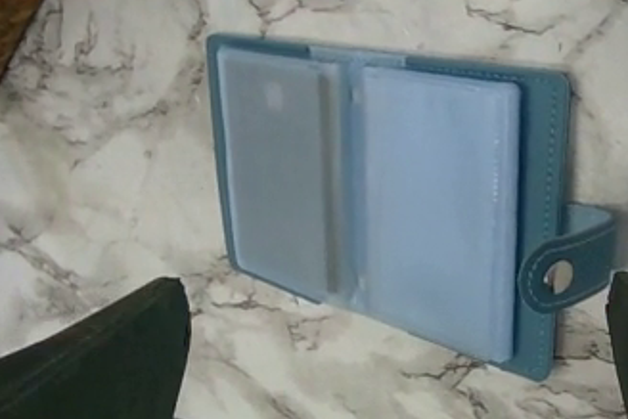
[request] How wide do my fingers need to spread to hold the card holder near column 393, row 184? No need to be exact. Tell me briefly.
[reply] The estimated width of the card holder near column 393, row 184 is 10 cm.
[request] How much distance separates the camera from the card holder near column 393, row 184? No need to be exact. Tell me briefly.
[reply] The camera sees the card holder near column 393, row 184 at a depth of 26 cm.
